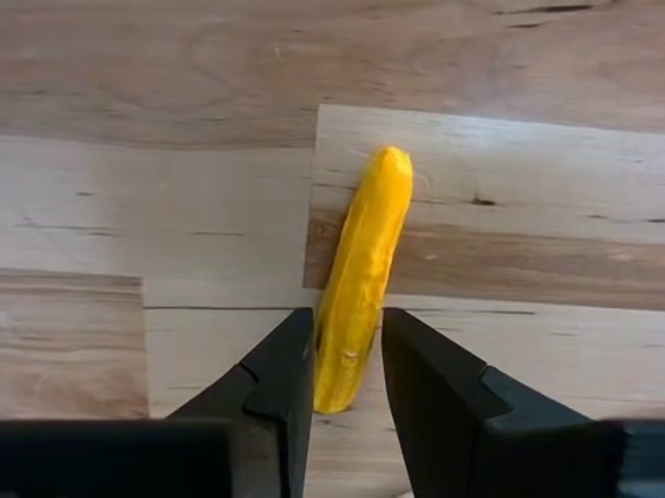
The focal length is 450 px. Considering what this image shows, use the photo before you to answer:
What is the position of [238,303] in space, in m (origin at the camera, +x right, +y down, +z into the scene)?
(-0.025, 0.014, 0.118)

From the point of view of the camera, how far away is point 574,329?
12.6 cm

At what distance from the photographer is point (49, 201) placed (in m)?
0.105

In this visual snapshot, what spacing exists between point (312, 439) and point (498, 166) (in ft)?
0.305

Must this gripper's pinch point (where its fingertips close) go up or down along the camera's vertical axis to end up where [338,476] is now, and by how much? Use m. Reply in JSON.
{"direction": "down", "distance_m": 0.051}

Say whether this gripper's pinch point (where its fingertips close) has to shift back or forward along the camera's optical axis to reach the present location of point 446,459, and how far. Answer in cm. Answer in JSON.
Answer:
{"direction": "back", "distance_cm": 3.9}

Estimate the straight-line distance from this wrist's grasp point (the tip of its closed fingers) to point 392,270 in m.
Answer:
0.019

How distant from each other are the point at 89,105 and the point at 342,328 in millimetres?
78

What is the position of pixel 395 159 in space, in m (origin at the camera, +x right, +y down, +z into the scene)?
(0.014, -0.019, 0.099)

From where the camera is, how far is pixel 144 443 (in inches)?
1.35

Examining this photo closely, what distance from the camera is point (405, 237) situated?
0.374 feet

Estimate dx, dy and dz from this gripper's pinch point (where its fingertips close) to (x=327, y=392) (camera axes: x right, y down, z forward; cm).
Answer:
(-0.7, 1.7, 0.5)

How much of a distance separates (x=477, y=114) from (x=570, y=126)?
2.2 centimetres

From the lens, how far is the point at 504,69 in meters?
0.102

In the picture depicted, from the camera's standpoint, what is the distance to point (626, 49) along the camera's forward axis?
0.102 meters

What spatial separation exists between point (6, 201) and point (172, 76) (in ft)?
0.169

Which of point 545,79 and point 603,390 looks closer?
point 545,79

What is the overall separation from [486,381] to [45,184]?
0.105 meters

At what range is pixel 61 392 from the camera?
0.406ft

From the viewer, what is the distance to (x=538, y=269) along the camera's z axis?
4.69 inches

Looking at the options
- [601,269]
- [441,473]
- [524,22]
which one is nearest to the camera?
[441,473]

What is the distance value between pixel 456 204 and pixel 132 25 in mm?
84

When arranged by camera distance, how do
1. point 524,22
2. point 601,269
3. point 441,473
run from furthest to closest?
point 601,269, point 524,22, point 441,473

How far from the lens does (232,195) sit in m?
0.108

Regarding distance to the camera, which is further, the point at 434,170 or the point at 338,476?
the point at 338,476

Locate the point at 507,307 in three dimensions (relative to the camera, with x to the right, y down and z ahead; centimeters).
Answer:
(4.7, 1.6, 12.3)
